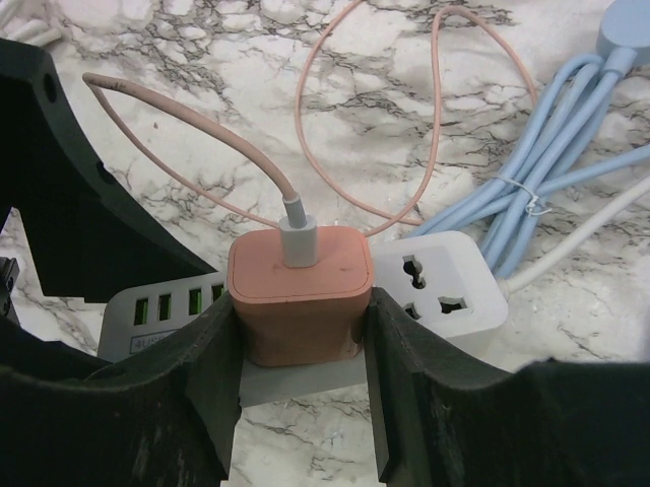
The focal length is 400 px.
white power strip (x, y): [447, 289]
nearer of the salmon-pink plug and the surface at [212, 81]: the salmon-pink plug
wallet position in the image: no wallet in this image
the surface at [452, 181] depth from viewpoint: 25.1 cm
